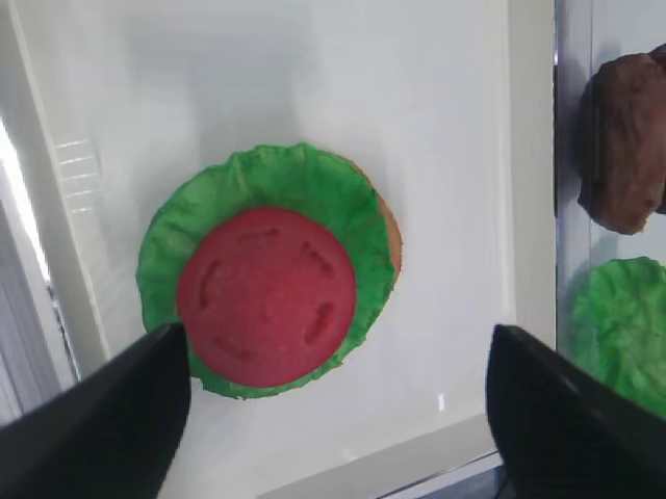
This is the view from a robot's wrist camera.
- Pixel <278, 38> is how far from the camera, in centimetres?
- About 23.2 cm.
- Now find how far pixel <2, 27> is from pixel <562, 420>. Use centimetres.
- About 22.6 cm.
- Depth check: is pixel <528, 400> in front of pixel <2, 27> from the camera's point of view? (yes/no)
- Yes.
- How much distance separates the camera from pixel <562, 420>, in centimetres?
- About 8.7 cm.
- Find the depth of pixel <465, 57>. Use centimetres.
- About 26.4 cm.
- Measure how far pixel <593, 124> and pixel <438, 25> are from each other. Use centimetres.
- About 9.7 cm.
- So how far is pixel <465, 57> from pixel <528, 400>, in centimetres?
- About 20.6 cm.
